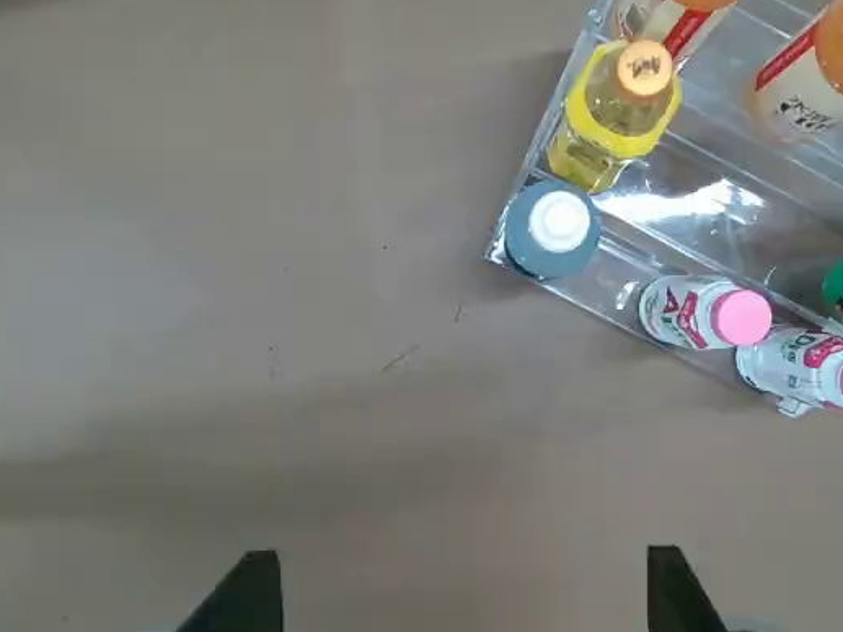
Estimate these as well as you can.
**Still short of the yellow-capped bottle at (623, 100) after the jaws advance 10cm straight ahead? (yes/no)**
Yes.

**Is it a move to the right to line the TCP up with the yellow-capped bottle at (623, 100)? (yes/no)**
Yes.

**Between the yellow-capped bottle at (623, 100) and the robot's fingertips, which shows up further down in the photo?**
The robot's fingertips.

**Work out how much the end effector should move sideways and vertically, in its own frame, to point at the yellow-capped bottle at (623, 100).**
Right by 7.1cm; up by 15.5cm.

